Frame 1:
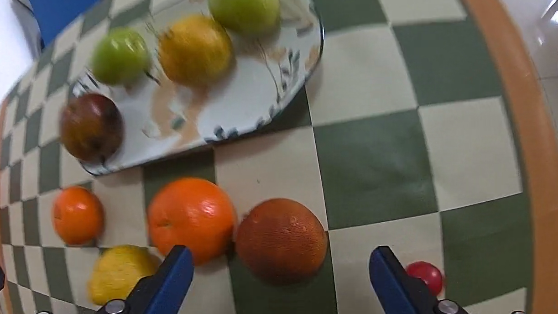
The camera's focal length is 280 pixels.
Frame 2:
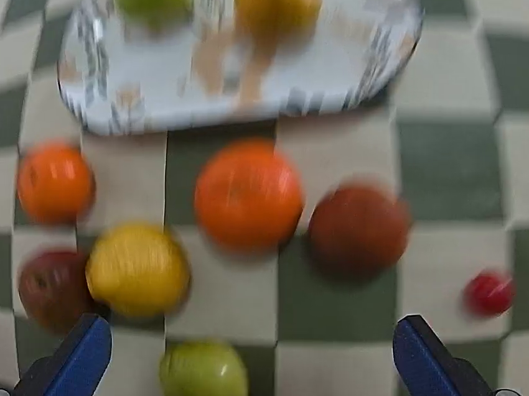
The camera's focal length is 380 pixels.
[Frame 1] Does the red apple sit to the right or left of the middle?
left
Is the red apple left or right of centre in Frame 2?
left
